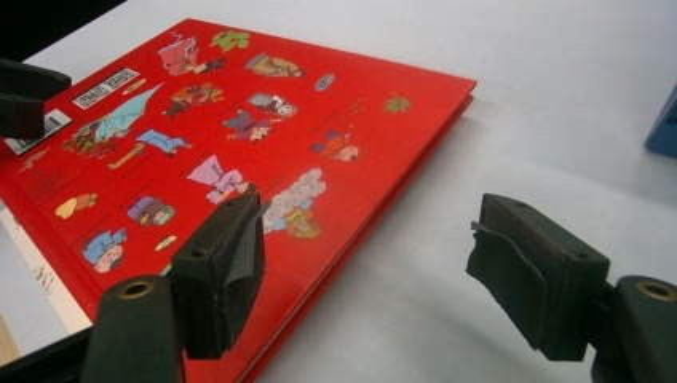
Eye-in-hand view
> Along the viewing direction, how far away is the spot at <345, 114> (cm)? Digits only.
17.7
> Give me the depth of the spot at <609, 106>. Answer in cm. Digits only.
16.3
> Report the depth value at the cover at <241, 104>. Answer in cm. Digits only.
19.9
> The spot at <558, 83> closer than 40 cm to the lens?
yes
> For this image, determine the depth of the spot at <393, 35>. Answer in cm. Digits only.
24.0
